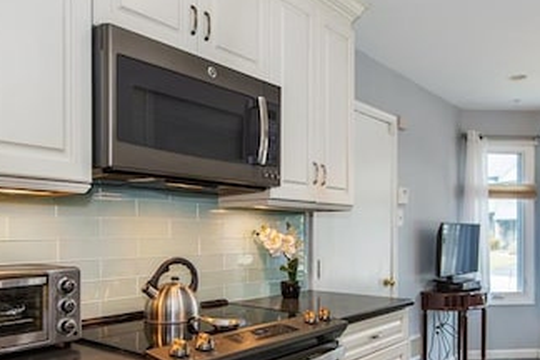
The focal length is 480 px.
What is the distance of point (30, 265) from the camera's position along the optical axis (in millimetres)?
1651

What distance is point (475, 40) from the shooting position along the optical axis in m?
3.35

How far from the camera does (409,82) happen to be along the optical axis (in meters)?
4.26

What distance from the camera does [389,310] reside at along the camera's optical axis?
2.28m

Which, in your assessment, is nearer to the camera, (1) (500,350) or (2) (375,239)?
(2) (375,239)

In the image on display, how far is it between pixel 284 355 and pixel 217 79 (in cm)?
105

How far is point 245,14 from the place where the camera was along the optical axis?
2112mm

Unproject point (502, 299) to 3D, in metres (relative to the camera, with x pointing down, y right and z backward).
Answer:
(1.28, 2.50, -4.92)

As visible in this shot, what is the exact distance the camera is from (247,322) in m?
1.91

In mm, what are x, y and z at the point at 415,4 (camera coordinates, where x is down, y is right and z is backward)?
(-1008, 853, -2854)

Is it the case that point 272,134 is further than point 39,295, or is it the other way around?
point 272,134

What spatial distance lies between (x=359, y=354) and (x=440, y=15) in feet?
6.87

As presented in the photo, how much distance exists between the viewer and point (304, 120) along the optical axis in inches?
93.5

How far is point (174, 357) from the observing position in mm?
1360

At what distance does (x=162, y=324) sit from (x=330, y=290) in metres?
1.50

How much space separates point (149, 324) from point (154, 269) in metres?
0.35

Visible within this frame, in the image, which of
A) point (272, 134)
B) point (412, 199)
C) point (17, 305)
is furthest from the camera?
point (412, 199)

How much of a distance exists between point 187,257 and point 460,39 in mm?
2412

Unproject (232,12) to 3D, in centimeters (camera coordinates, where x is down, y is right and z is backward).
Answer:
(-67, -14, -205)

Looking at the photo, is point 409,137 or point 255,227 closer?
point 255,227

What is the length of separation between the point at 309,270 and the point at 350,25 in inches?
55.7

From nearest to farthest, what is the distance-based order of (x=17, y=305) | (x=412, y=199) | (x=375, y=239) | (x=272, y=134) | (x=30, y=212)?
1. (x=17, y=305)
2. (x=30, y=212)
3. (x=272, y=134)
4. (x=375, y=239)
5. (x=412, y=199)

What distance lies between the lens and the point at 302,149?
237 cm
